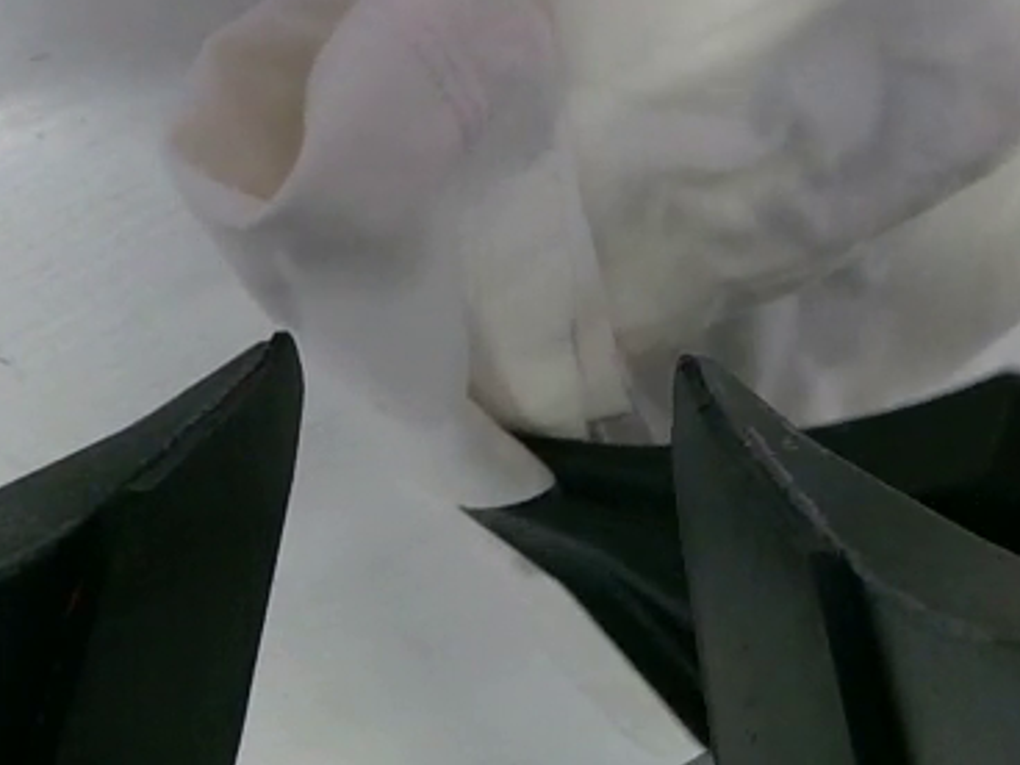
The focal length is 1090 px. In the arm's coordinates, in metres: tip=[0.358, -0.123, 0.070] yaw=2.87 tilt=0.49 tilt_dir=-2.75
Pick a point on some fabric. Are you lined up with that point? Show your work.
Fabric: pixel (824, 65)
Going straight down, the gripper lands at: (396, 218)
Gap right in the picture ≈ 0.092 m
Gap up in the picture ≈ 0.007 m
Picture right, in the arm's axes = (cos(yaw), sin(yaw)) = (cos(2.87), sin(2.87)) = (-0.963, 0.268)
Picture up, in the arm's axes = (-sin(yaw), cos(yaw)) = (-0.268, -0.963)
Move = gap right × picture right + gap up × picture up = 0.092 × (-0.963, 0.268) + 0.007 × (-0.268, -0.963) = (-0.090, 0.018) m
New position = tip + move = (0.358, -0.123) + (-0.090, 0.018) = (0.268, -0.105) m
Distance to move = √((-0.090)² + 0.018²) = 0.092 m
Lined up (within 0.02 m)? 0.092 ≥ 0.02, so no
